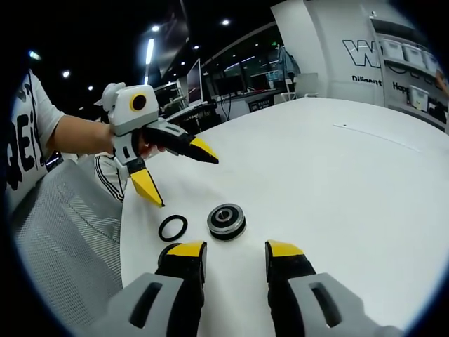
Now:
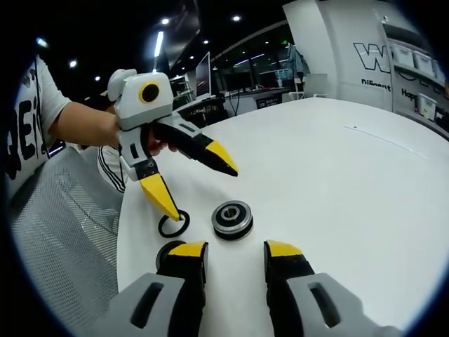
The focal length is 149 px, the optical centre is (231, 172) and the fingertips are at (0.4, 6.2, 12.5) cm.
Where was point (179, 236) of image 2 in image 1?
[178, 240]
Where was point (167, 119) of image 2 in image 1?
[154, 123]
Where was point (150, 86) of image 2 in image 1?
[138, 96]
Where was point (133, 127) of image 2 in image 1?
[125, 132]
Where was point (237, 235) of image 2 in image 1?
[231, 235]
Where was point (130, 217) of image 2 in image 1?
[130, 222]
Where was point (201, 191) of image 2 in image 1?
[192, 193]
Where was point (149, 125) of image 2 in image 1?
[139, 130]
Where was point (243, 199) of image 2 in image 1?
[235, 201]
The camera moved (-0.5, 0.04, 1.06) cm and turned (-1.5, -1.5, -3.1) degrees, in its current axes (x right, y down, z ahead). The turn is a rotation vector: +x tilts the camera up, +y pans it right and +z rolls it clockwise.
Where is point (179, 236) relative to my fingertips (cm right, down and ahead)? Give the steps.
In image 1: (178, 240)
Lens distortion: too large to triangulate
Depth by eye ~ 15.3 cm
Right of the camera ~ -6.0 cm
Down from the camera ~ 7.5 cm
Offset = (right, down, depth) - fingertips = (-6.0, 7.5, 15.3) - (0.4, 6.2, 12.5) = (-6.4, 1.3, 2.8) cm
Between the fingers? no
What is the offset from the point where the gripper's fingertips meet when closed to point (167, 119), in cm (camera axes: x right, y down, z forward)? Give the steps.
In image 1: (154, 123)
Lens distortion: too large to triangulate
Depth by eye ~ 18.4 cm
Right of the camera ~ -8.9 cm
Down from the camera ~ -7.4 cm
Offset = (right, down, depth) - fingertips = (-8.9, -7.4, 18.4) - (0.4, 6.2, 12.5) = (-9.3, -13.6, 5.9) cm
Between the fingers? no
